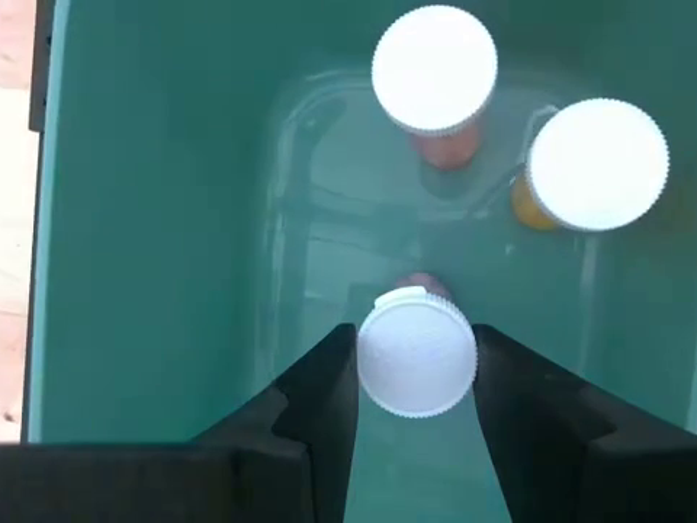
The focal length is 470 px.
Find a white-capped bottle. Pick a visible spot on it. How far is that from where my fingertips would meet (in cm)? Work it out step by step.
Where the fingertips would meet: at (417, 348), depth ≈ 11.0 cm
White-capped bottle: at (413, 353), depth ≈ 9.8 cm
Ahead = object depth − fingertip depth = 9.8 − 11.0 = -1.2 cm
Right of the fingertips ≈ -0.2 cm
Down from the fingertips ≈ -0.1 cm
Straight-line distance = √(ahead² + right² + down²) = √((-1.2)² + (-0.2)² + (-0.1)²) = 1.2 cm
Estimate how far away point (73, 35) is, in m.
0.096
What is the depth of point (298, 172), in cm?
16.5
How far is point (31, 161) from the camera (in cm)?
19.0
